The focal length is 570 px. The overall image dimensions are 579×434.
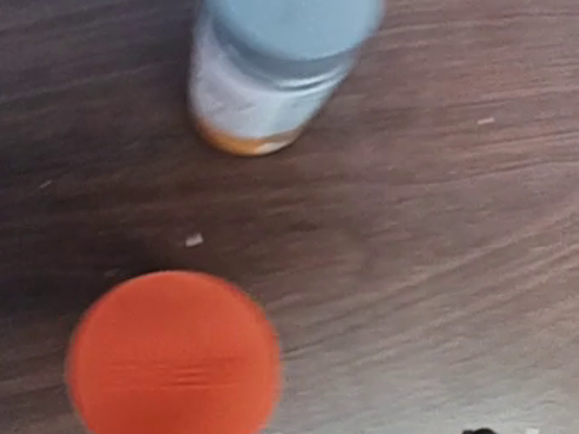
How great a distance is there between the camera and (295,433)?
243 mm

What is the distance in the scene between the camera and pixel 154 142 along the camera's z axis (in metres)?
0.251

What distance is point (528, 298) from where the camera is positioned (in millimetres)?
275

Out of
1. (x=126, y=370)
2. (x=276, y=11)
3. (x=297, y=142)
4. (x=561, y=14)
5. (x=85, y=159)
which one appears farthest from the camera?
(x=561, y=14)

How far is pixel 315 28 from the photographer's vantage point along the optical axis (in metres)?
0.156

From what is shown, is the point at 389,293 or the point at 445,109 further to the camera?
the point at 445,109

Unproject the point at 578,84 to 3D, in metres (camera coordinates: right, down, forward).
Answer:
(0.171, -0.074, 0.304)

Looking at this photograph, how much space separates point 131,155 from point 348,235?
10.4cm

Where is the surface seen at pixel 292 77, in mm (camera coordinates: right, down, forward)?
(1, -41, 167)

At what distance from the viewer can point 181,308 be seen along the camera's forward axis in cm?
13.8

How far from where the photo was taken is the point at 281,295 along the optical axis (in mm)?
251

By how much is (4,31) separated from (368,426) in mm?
255

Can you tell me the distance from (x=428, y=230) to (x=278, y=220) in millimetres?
73

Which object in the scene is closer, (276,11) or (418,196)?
(276,11)

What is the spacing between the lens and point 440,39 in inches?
11.38

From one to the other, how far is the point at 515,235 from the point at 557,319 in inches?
1.98

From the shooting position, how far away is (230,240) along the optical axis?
0.251m

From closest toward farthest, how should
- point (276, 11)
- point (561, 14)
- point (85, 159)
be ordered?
point (276, 11)
point (85, 159)
point (561, 14)

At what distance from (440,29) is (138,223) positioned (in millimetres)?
186

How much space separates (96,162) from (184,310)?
0.131m

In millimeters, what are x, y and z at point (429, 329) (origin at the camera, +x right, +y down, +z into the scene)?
(66, 53, 262)

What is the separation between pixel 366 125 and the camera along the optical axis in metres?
0.272

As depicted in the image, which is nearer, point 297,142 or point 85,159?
point 85,159
